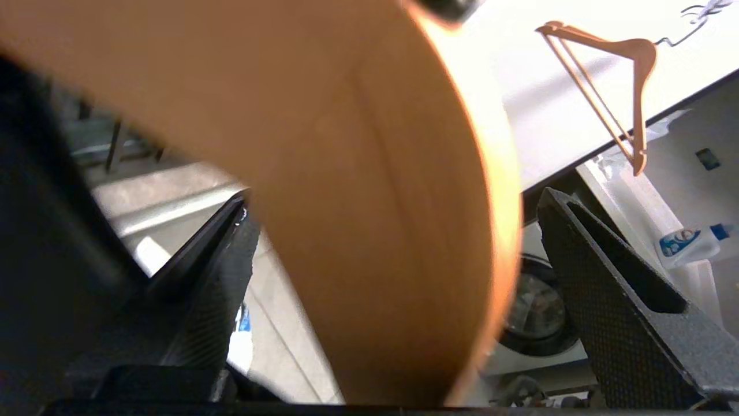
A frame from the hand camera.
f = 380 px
The washing machine door near (536, 311) is at a depth of 1.53 m.
The range from the camera to the detergent bottle near (687, 242) is 1.21 m.
The surface at (261, 352) appears at a camera distance of 1.28 m.
Between the surface at (685, 119) and the surface at (534, 105), the lens is nearest to the surface at (534, 105).
Of the pair the surface at (101, 139) and the surface at (547, 360), the one farther out is the surface at (547, 360).
The straight-line distance between the washing machine door near (536, 311) and the detergent bottle near (687, 242) is 0.56 m.
The surface at (263, 302) is at a depth of 1.37 m.
The distance between the lens and the surface at (548, 282) is 1.48 m.
